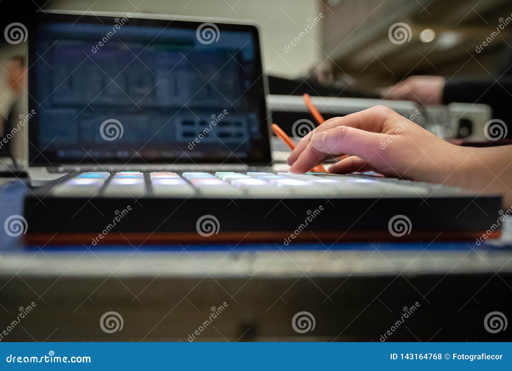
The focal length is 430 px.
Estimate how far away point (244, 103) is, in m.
0.581
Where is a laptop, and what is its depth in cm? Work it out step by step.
Location: (144, 95)
Edge pixels: (29, 91), (263, 99)
Apparent size = sqrt((263 - 29)^2 + (99 - 91)^2) = 234 px
Real size ≈ 30.0 cm
Distance = focal length * real size / apparent size = 430 * 30.0 / 234 = 55.1 cm
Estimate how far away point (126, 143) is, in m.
0.533
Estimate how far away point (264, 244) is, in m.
0.253
